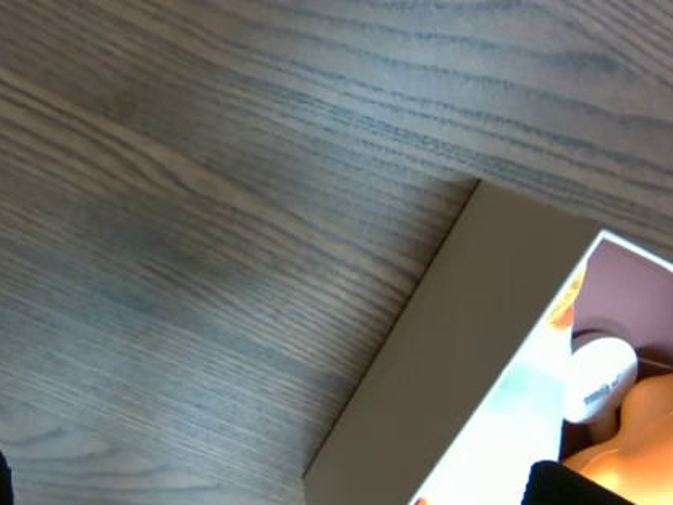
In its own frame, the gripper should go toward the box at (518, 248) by 3.7 inches right and 0.1 inches up.
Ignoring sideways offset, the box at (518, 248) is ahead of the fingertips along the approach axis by 4.4 inches.
